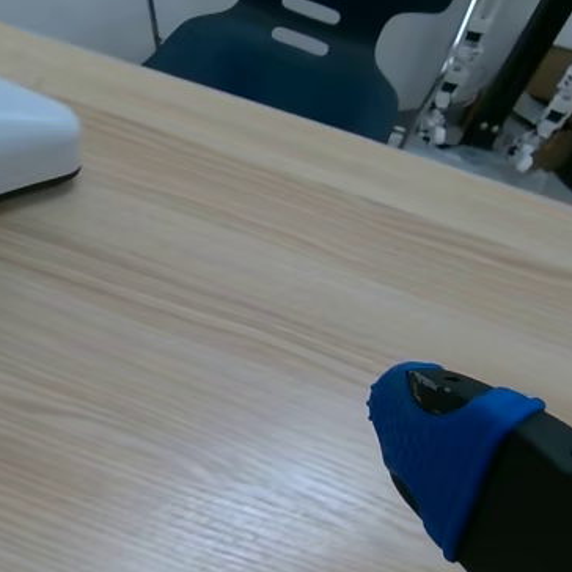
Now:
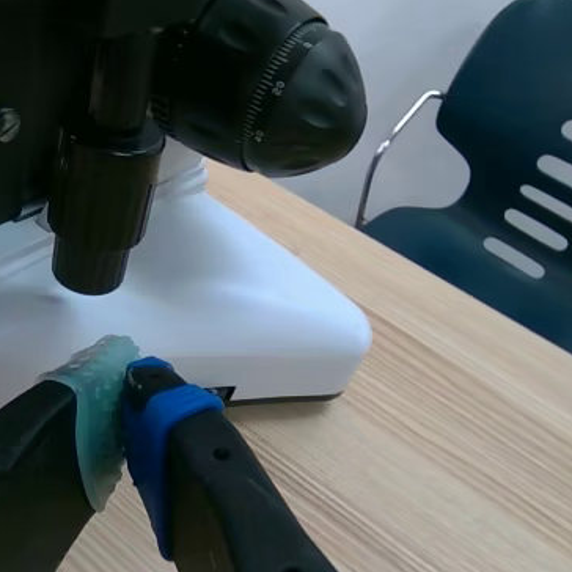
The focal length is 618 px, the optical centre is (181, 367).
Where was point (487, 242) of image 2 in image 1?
[275, 32]
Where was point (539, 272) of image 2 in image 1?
[324, 49]
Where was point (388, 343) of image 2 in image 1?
[118, 132]
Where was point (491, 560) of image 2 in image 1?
[193, 251]
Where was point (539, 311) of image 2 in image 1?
[329, 86]
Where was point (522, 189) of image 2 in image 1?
out of view
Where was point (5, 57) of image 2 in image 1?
out of view
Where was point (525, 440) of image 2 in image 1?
[223, 174]
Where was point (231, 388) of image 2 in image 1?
out of view
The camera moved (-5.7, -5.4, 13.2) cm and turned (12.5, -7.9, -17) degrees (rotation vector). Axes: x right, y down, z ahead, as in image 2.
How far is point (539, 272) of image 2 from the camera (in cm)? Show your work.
Match in image 1: (324, 49)
Lens distortion: too large to triangulate
Estimated depth: about 101.1 cm
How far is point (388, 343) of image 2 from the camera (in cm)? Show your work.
Match in image 1: (118, 132)
Lens distortion: small
Corrected for the turn = (118, 132) rotated by (-12.5, 7.9, 17) degrees = (252, 279)
Disparity in x = 252 - 388 = -136 px
Pixels from centre = 252 - 181 = 71 px
Depth = (focal length * move right - pixels from centre * move ahead) / disparity = (618 * (-5.7) - 71 * 13.2) / (-136) = (-3522.6 - 937.2) / (-136) = -4459.8 / (-136) = 32.8 cm
